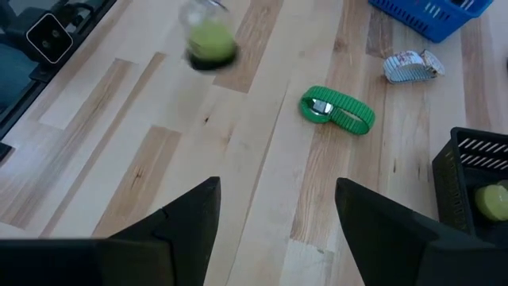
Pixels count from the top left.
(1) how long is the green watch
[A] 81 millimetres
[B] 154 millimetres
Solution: [A]
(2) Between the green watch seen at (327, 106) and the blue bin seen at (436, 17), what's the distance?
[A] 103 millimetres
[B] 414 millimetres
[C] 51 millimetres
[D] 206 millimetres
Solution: [D]
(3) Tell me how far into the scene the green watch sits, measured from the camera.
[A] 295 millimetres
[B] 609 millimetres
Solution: [A]
